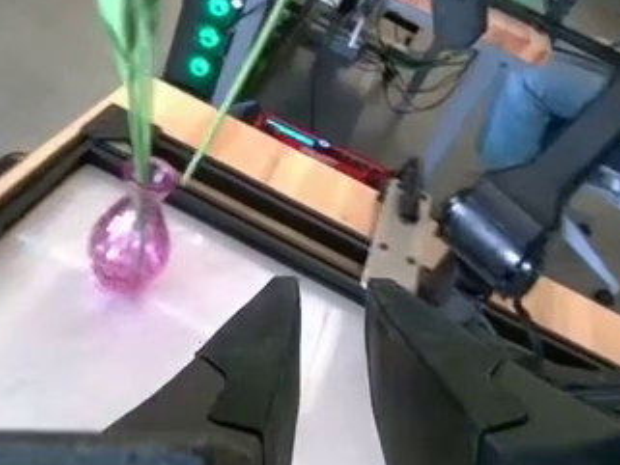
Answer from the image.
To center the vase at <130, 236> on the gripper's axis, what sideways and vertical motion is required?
It's 12 centimetres to the left and 12 centimetres down.
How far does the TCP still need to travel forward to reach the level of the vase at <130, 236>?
About 33 centimetres.
